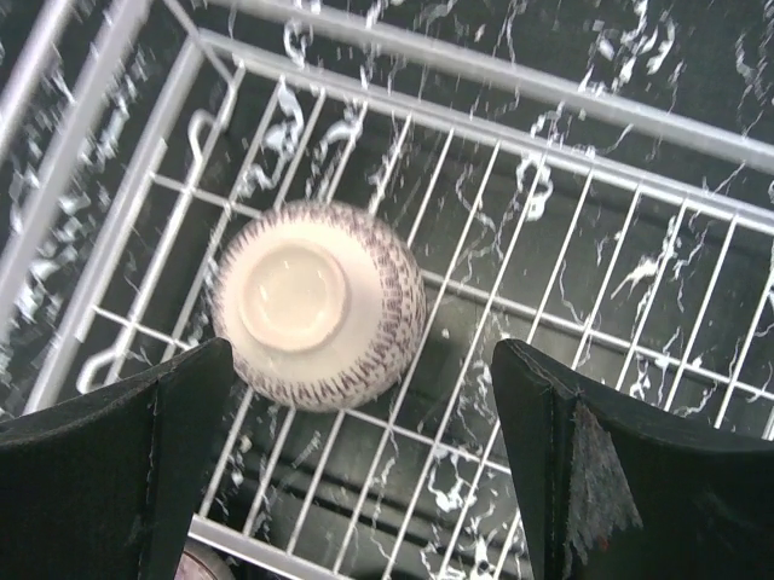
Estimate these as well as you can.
Input: Work out which of the rack grid seen at (235, 59) and the bowl seen at (321, 307) is closer to the camera. Reply in plain English.
Output: That would be the bowl.
Input: Find the true width of the bowl seen at (321, 307). Measure in millimetres. No need to be exact. Reply in plain English.
Output: Probably around 104 mm.
